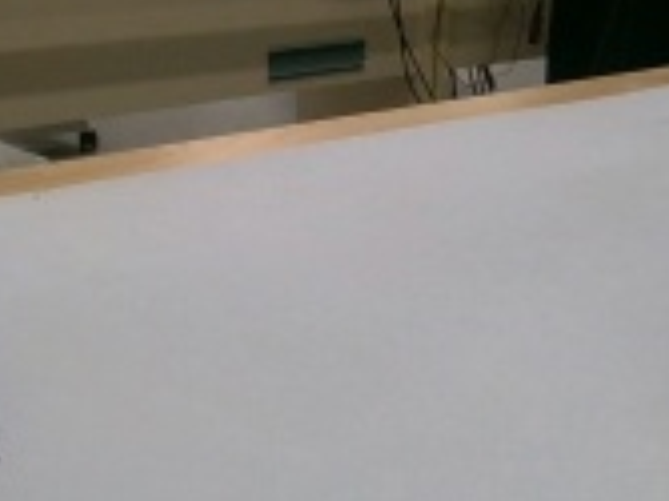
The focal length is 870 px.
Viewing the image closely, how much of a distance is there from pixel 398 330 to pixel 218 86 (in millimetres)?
1354

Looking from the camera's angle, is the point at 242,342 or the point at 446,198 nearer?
the point at 242,342

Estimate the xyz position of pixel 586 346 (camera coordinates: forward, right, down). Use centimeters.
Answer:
(31.9, 9.1, 3.5)

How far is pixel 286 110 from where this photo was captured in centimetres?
171.8

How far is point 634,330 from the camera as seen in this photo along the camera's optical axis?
33.1 centimetres

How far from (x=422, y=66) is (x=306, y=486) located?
5.388ft

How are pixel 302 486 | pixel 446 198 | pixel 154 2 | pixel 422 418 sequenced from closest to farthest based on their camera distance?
pixel 302 486, pixel 422 418, pixel 446 198, pixel 154 2

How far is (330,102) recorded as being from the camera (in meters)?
1.75

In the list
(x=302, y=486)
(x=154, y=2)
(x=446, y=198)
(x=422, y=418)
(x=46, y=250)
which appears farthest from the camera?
(x=154, y=2)

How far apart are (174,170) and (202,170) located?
1.5cm

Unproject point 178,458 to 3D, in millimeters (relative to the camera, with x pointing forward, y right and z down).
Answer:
(258, -47, 62)

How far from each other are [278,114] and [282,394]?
1460 millimetres

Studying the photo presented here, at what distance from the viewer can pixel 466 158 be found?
0.50 meters

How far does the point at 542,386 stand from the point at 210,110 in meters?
1.41

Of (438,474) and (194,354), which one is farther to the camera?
(194,354)

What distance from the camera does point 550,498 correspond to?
246 millimetres

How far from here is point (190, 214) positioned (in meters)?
0.42

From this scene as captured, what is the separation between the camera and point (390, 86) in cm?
179.7

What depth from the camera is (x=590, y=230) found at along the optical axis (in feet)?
1.36

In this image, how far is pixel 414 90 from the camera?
1825 millimetres

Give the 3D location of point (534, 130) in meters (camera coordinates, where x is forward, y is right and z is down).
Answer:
(0.543, 0.123, -0.075)

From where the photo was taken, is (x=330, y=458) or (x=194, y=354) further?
(x=194, y=354)

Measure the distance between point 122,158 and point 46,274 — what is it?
0.19 metres
